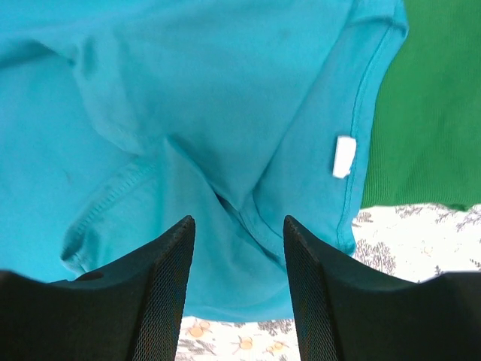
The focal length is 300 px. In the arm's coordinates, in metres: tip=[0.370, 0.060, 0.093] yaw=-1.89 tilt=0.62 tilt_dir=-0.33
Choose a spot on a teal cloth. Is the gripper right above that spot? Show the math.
Teal cloth: at (151, 113)
Going straight down, the gripper lands at: (238, 192)
Offset right in the picture ~ -0.058 m
Offset up in the picture ~ 0.052 m
Picture right, in the arm's axes = (cos(yaw), sin(yaw)) = (cos(-1.89), sin(-1.89)) = (-0.314, -0.949)
Picture up, in the arm's axes = (-sin(yaw), cos(yaw)) = (0.949, -0.314)
Move = offset right * picture right + offset up * picture up = -0.058 * (-0.314, -0.949) + 0.052 * (0.949, -0.314) = (0.068, 0.039) m
Target = tip + move = (0.370, 0.060) + (0.068, 0.039) = (0.438, 0.099) m
Length of the move = sqrt(0.068**2 + 0.039**2) = 0.078 m
Lined up (within 0.02 m)? 0.078 >= 0.02, so no
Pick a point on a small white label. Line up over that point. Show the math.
Small white label: at (346, 143)
Going straight down, the gripper lands at: (238, 192)
Offset right in the picture ~ 0.070 m
Offset up in the picture ~ 0.035 m
Picture right, in the arm's axes = (cos(yaw), sin(yaw)) = (cos(-1.89), sin(-1.89)) = (-0.314, -0.949)
Picture up, in the arm's axes = (-sin(yaw), cos(yaw)) = (0.949, -0.314)
Move = offset right * picture right + offset up * picture up = 0.070 * (-0.314, -0.949) + 0.035 * (0.949, -0.314) = (0.011, -0.077) m
Target = tip + move = (0.370, 0.060) + (0.011, -0.077) = (0.381, -0.017) m
Length of the move = sqrt(0.011**2 + (-0.077)**2) = 0.078 m
Lined up before the move (within 0.02 m)? 0.078 >= 0.02, so no
